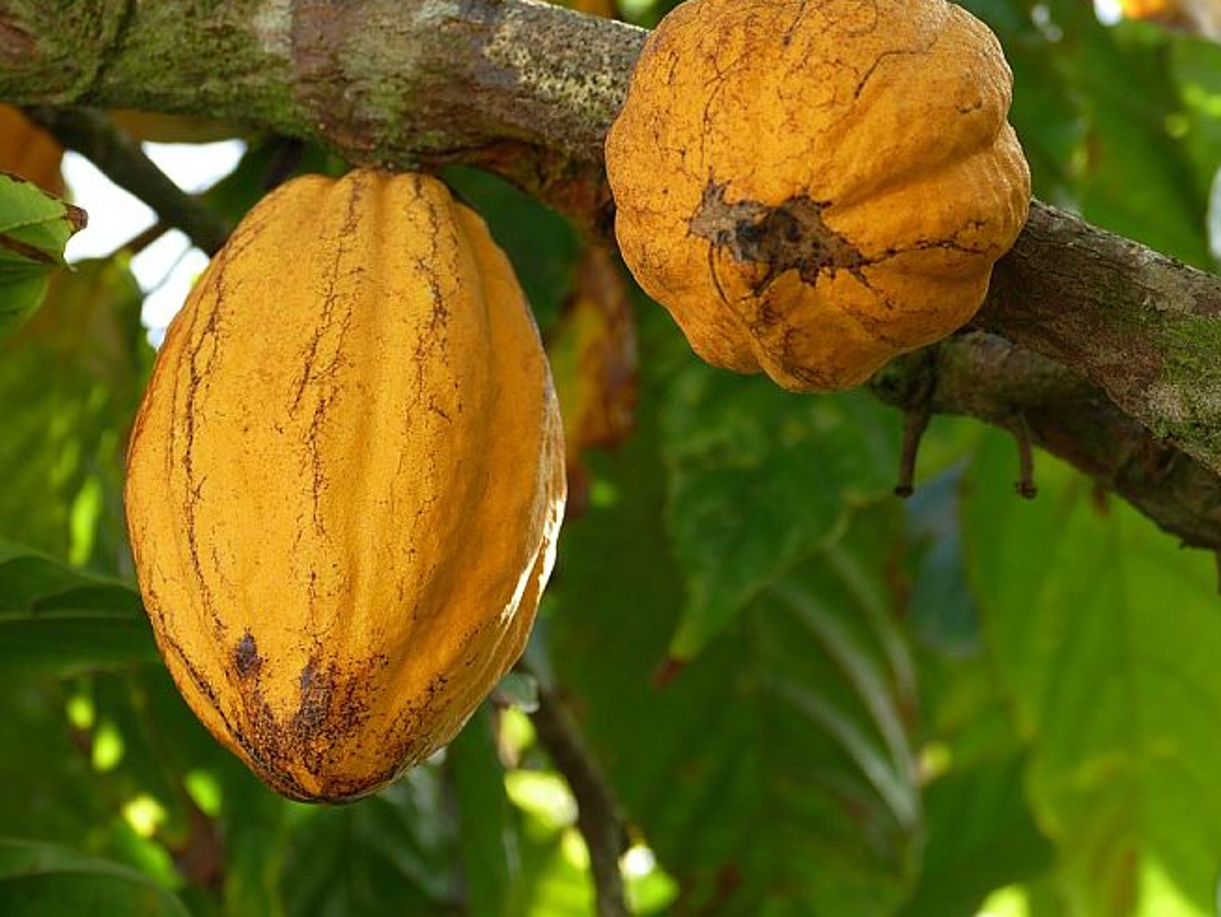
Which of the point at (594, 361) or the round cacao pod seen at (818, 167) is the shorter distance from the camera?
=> The round cacao pod seen at (818, 167).
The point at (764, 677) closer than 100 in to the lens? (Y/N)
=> Y.
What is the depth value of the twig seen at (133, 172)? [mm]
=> 986 mm.
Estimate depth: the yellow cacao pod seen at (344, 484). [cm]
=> 74.2 cm.
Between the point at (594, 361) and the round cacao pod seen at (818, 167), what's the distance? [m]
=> 0.401 m.
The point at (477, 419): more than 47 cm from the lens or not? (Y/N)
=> Y.
